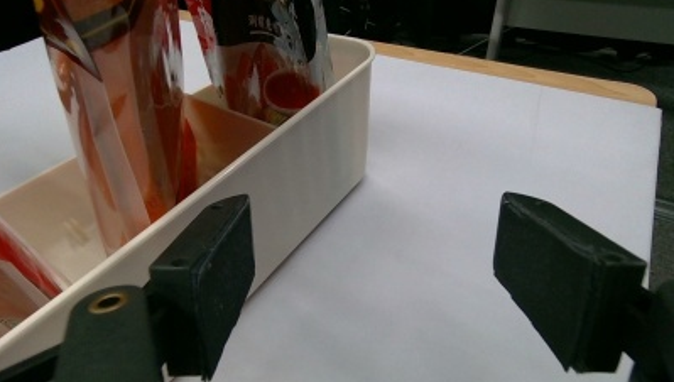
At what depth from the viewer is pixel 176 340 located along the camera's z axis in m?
0.066

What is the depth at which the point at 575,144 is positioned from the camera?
0.279 meters

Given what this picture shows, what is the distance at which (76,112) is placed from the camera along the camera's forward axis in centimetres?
10.3

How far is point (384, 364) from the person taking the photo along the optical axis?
0.570 feet

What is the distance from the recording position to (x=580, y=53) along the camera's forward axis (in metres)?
1.784

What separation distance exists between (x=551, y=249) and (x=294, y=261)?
164 millimetres

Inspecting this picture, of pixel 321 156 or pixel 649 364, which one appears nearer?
pixel 649 364

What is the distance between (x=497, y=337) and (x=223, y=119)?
20.2 cm

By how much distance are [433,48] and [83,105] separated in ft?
6.743

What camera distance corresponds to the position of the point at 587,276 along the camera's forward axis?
65 mm

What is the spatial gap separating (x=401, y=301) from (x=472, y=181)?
109 millimetres

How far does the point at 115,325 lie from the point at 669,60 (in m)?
2.278

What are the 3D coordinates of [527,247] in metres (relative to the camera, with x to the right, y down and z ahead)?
(0.043, 0.013, 0.082)

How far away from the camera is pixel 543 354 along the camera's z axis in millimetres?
171

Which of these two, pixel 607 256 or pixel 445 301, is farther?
pixel 445 301

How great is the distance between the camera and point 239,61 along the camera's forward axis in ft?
0.745

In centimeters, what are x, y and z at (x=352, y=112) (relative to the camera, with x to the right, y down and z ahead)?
(0.9, -4.4, 20.7)

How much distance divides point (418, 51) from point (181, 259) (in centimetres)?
44.7

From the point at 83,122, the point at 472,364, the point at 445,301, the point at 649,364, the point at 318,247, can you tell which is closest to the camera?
the point at 649,364

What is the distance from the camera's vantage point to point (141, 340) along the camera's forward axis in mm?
52

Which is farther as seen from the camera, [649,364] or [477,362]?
[477,362]

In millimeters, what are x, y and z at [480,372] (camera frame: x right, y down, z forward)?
(66, 84, 167)

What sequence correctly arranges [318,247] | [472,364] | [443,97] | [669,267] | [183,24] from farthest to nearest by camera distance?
[669,267] → [183,24] → [443,97] → [318,247] → [472,364]
